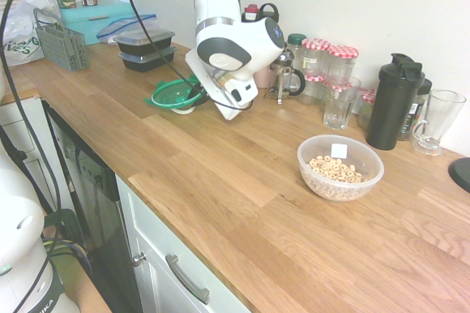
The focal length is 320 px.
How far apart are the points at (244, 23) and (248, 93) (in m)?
0.179
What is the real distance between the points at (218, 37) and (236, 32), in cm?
3.8
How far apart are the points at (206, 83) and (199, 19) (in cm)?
19.9
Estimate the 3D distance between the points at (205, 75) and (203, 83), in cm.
2.4
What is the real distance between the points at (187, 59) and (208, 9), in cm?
19.9
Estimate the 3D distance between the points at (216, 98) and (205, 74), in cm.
6.6
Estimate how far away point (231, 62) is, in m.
0.624
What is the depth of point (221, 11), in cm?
61.1
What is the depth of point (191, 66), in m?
0.796
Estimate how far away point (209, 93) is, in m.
0.800
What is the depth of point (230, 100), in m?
0.770
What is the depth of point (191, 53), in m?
0.779
